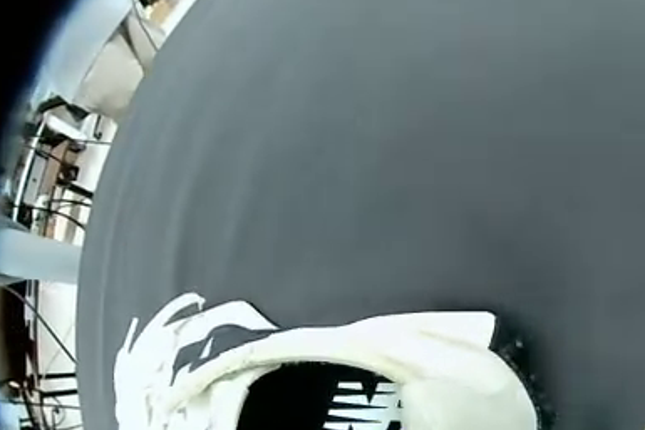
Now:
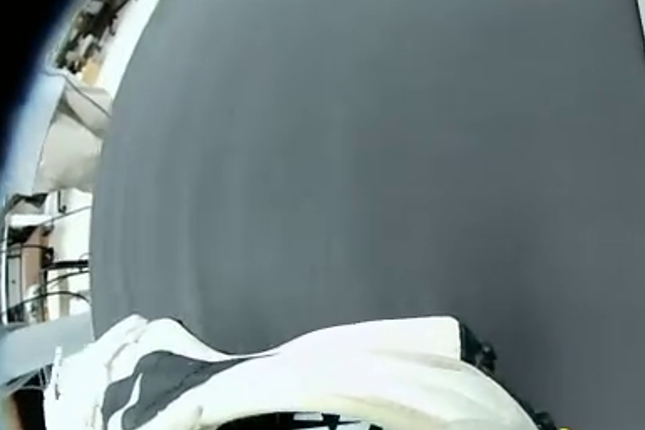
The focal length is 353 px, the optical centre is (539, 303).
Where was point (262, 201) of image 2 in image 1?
[257, 206]
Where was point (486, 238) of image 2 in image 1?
[498, 316]
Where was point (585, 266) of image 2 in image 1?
[607, 370]
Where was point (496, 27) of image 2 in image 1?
[555, 73]
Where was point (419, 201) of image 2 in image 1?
[428, 254]
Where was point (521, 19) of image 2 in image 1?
[584, 70]
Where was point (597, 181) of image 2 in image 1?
[638, 272]
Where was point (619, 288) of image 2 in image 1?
[640, 401]
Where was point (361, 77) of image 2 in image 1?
[395, 95]
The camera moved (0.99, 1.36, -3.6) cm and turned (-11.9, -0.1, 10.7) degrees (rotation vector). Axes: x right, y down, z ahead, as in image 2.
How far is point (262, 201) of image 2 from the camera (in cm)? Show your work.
Same point in image 1: (257, 206)
Lens distortion: too large to triangulate
Depth: about 18.6 cm
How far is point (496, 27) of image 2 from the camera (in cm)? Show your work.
Same point in image 1: (555, 73)
Lens distortion: too large to triangulate
Depth: about 19.1 cm
